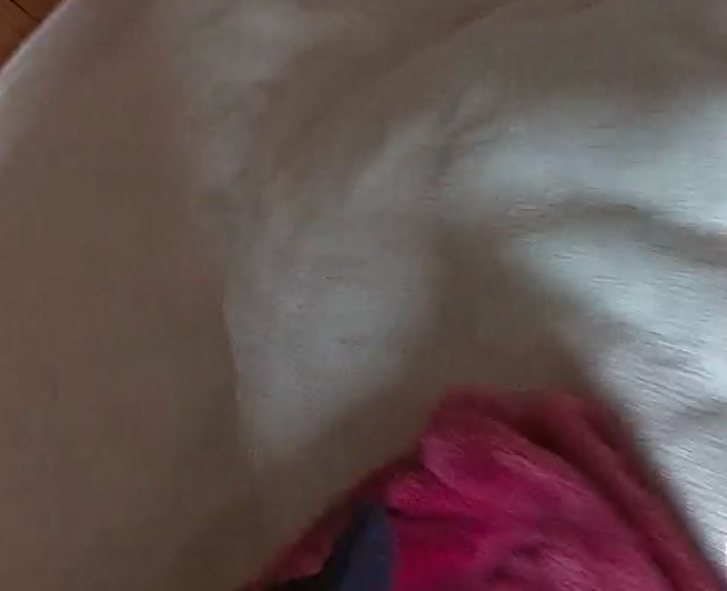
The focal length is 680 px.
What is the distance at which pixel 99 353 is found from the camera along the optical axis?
458mm

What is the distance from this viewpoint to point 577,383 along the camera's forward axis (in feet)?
0.634

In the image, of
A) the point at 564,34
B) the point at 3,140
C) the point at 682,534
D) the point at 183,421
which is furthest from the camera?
the point at 3,140

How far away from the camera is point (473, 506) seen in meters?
0.172

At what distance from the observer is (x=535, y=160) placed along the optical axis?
0.225 metres

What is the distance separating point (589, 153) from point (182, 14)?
1.511 feet

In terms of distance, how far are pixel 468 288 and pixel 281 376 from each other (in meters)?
0.124

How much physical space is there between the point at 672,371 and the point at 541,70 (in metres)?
0.122

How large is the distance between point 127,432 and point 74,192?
0.812 ft

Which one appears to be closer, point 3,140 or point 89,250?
point 89,250

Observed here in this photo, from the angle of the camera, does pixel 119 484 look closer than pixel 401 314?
No

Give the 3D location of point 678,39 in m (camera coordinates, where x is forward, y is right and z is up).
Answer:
(0.199, 0.098, 0.087)

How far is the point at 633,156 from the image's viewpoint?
197 millimetres

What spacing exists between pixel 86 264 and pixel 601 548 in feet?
1.491

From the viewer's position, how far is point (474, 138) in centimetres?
25.3

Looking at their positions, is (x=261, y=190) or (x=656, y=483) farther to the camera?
(x=261, y=190)

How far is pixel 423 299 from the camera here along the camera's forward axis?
256 mm

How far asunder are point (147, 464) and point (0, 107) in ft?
4.754

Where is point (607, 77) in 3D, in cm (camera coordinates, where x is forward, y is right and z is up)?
(21.2, 7.8, 7.4)

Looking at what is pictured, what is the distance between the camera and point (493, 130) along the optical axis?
0.245m

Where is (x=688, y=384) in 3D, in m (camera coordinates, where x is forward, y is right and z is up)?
(0.171, 0.087, -0.024)

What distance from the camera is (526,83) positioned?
24.0cm

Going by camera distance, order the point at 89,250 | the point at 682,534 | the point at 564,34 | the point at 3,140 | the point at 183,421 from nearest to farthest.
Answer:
the point at 682,534, the point at 564,34, the point at 183,421, the point at 89,250, the point at 3,140
